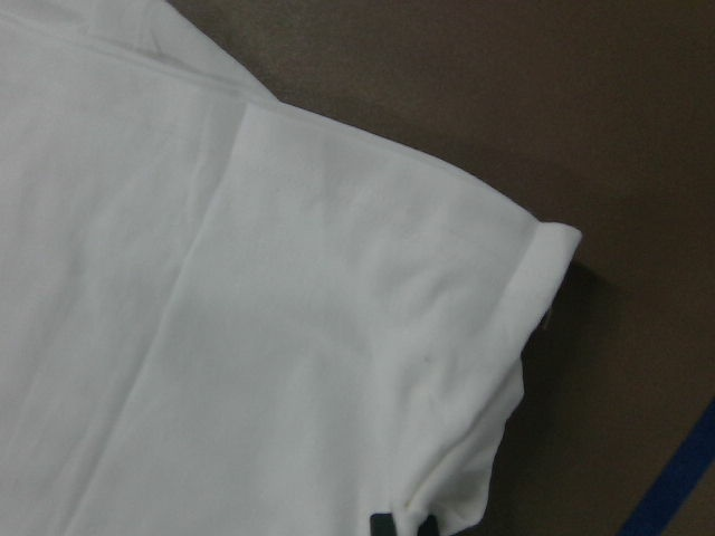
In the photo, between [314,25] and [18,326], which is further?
[18,326]

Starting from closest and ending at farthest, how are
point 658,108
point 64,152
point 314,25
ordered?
point 658,108
point 314,25
point 64,152

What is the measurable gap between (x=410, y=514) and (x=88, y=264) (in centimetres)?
15.4

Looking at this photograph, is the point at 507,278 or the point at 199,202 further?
the point at 199,202

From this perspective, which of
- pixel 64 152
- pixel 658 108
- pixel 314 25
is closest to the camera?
pixel 658 108

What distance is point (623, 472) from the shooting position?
0.530 ft

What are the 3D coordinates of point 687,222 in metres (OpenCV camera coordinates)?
(0.101, -0.013, 0.159)

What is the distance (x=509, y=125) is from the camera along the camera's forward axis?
17.2 centimetres

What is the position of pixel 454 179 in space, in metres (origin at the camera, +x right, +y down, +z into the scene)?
(0.032, -0.029, 0.172)

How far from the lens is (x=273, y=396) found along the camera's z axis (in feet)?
0.612

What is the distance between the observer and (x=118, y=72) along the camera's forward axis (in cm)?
20.4

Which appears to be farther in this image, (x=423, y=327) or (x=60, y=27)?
(x=60, y=27)

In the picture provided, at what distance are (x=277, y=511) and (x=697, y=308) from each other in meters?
0.154

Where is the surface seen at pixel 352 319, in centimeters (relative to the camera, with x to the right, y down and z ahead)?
(-0.2, 1.9, 18.0)

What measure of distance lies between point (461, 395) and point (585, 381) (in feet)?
0.137

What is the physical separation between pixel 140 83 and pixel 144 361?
0.109 metres

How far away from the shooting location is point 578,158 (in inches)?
6.56

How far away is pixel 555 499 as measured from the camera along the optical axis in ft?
0.544

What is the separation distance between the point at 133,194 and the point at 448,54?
0.130 meters

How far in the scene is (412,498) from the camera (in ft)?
0.505

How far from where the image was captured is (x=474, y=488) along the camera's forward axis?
0.157m

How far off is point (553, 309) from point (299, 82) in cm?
12.0

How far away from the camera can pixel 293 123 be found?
18.6 centimetres
